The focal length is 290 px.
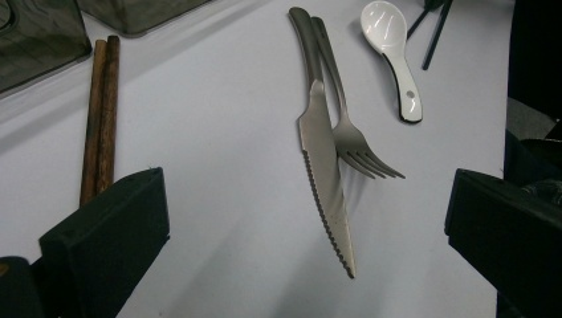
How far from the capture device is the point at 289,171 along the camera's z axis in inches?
6.31

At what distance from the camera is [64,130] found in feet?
0.483

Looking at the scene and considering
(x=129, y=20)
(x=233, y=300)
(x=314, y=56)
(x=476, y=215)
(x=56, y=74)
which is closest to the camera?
(x=476, y=215)

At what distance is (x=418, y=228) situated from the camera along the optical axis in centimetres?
15.6

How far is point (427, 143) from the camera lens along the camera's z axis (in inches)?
7.74

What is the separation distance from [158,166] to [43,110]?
7.0cm

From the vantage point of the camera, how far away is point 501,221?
0.068 m

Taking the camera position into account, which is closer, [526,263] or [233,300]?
[526,263]

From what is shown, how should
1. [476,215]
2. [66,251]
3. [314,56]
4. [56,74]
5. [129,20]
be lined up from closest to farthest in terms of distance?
[66,251] < [476,215] < [56,74] < [129,20] < [314,56]

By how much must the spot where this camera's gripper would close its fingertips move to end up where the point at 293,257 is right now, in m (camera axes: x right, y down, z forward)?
(-0.004, 0.038, 0.019)

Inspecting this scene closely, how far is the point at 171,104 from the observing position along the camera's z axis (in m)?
0.172

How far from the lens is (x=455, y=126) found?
8.41 inches

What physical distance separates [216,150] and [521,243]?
0.133 m

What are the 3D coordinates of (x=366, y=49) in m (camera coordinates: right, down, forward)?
(0.075, -0.097, 0.253)

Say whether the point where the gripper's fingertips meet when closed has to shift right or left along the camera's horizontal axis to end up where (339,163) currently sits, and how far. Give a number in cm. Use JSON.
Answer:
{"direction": "right", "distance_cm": 2.5}

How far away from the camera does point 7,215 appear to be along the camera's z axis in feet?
0.390

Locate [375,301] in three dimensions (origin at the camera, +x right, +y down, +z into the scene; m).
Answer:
(0.043, 0.064, 0.129)

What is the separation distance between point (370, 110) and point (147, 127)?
14.6 cm

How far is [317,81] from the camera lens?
0.206 m

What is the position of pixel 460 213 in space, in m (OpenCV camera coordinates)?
(0.050, 0.015, 0.080)

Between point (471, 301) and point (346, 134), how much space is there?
10.8cm

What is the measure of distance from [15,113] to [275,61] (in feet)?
0.517

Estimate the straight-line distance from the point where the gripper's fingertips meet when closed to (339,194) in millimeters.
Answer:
48

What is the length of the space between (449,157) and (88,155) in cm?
21.5

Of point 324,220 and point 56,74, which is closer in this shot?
point 324,220

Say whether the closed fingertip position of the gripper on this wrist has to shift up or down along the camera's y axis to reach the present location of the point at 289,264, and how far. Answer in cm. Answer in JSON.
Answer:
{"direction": "down", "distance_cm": 4.0}
